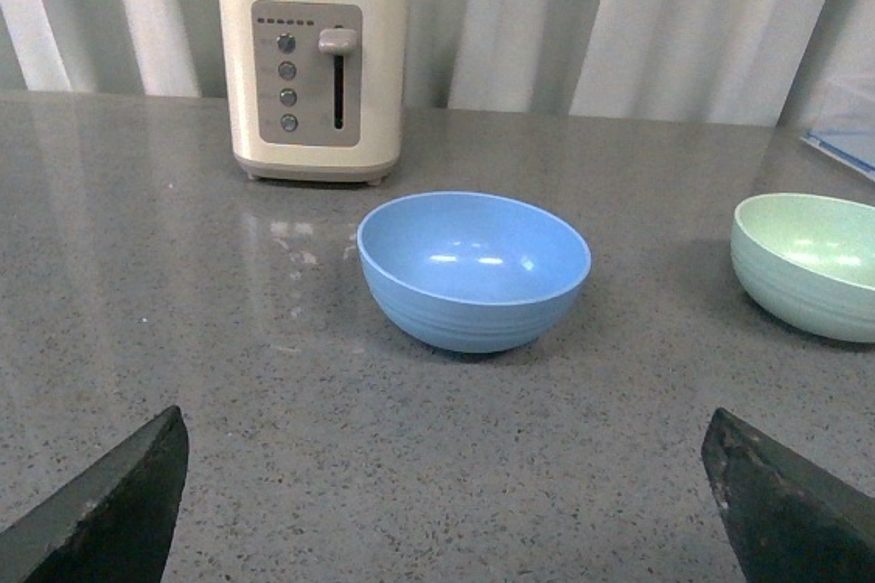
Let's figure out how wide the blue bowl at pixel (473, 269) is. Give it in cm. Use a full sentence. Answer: The width across the blue bowl at pixel (473, 269) works out to 13.0 centimeters.
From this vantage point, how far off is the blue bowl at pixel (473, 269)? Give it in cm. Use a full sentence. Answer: Seen from the camera, the blue bowl at pixel (473, 269) lies at a depth of 42.6 centimeters.
